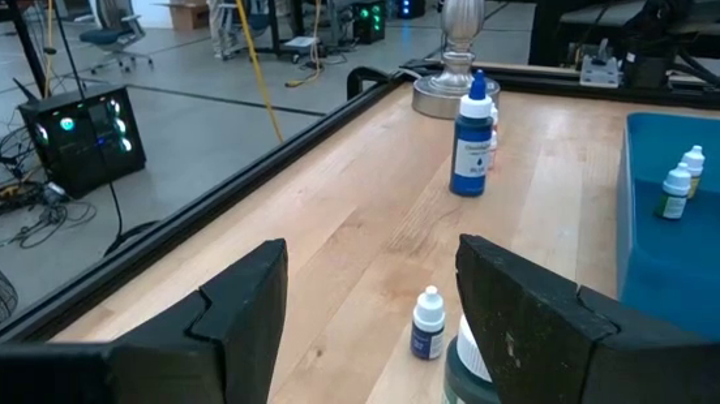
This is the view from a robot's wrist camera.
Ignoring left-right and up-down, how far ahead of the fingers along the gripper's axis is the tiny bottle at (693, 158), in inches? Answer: For the fingertips to be even with the tiny bottle at (693, 158), the arm must advance 9.8in.
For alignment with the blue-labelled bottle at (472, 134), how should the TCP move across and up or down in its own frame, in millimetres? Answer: To line the gripper up with the blue-labelled bottle at (472, 134) in its own frame, it should move 119mm right and 42mm down.
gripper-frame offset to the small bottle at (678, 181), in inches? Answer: Measured from the fingertips in the gripper's own frame, the small bottle at (678, 181) lies 11.0in right, 2.7in down and 9.0in forward.
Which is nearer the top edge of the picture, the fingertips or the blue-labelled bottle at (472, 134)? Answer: The blue-labelled bottle at (472, 134) is nearer the top of the picture than the fingertips.
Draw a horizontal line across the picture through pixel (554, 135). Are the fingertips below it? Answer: Yes.
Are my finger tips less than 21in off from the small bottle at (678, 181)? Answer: Yes
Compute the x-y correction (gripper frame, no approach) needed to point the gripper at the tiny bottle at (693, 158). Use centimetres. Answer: The in-plane displacement from the gripper axis to the tiny bottle at (693, 158) amounts to 30.4cm right and 5.6cm down.
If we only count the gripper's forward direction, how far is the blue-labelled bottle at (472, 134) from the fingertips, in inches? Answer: Ignoring sideways offset, the blue-labelled bottle at (472, 134) is ahead of the fingertips along the approach axis by 10.9in.
